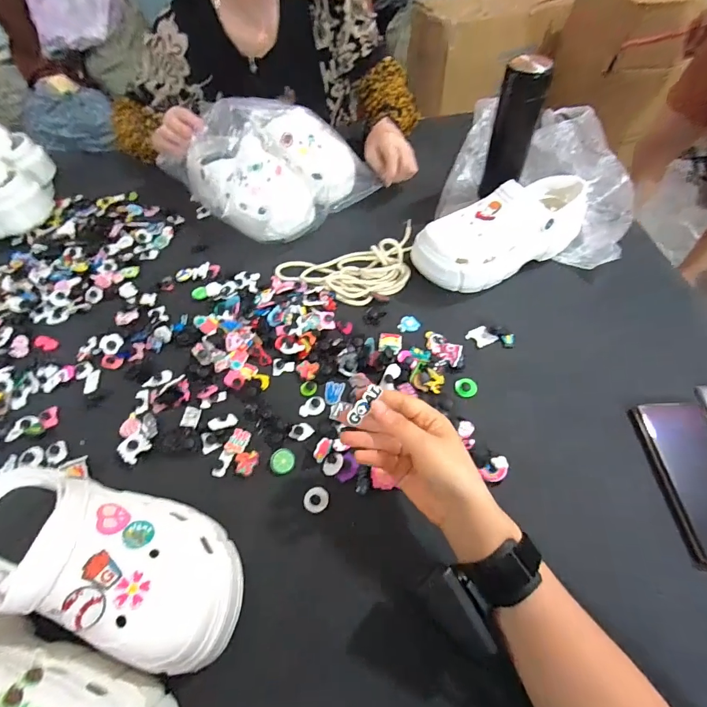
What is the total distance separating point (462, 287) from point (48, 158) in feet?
2.666

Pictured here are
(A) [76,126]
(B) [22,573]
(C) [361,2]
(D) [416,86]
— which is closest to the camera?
(B) [22,573]

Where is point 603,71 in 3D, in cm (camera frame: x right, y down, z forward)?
(91.4, -103.2, 142.3)

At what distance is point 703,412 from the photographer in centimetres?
43.2

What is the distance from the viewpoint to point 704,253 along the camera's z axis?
123.1cm

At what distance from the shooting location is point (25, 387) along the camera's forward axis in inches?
19.86

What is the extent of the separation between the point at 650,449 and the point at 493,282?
265mm

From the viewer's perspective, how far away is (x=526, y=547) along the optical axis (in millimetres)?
301

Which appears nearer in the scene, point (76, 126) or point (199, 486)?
point (199, 486)

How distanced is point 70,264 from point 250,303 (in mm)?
311

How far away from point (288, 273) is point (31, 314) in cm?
37.5

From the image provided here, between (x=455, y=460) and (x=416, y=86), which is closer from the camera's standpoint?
(x=455, y=460)

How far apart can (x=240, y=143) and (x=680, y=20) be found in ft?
4.962

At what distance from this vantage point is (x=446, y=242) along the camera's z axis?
0.508m

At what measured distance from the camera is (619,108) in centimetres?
140.5

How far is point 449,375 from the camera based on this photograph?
1.574ft

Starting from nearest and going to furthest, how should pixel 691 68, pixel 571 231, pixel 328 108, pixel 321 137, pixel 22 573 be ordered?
pixel 22 573 < pixel 571 231 < pixel 321 137 < pixel 328 108 < pixel 691 68

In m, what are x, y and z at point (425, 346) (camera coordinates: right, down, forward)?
(0.093, -0.009, 0.508)

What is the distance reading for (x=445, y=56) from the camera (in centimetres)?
162.8

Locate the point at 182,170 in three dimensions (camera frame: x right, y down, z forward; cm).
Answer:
(-28.3, -30.3, 64.7)

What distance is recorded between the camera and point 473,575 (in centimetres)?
30.4

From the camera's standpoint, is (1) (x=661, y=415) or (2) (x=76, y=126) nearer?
(1) (x=661, y=415)

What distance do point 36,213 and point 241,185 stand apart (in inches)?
14.54
